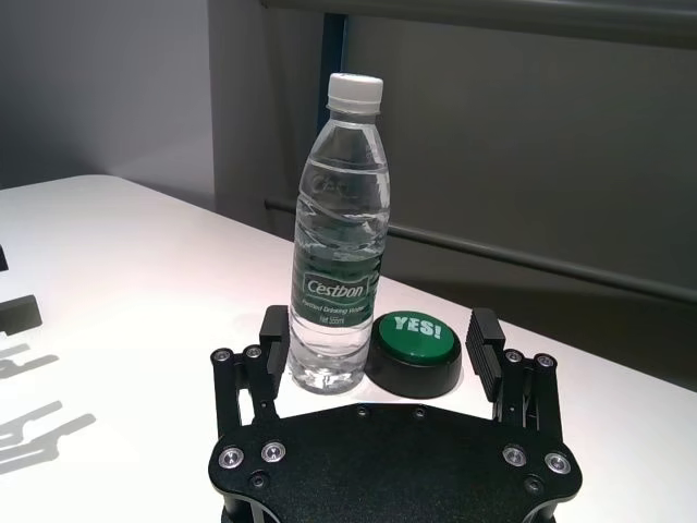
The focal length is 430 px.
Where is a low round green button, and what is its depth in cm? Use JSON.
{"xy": [417, 338], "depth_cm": 33.4}
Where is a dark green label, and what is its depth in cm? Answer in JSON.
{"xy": [332, 289], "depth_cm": 27.6}
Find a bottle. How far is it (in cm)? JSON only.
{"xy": [342, 215], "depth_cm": 25.3}
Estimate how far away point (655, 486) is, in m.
0.274
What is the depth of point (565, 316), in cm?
84.4
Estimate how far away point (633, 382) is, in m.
0.362
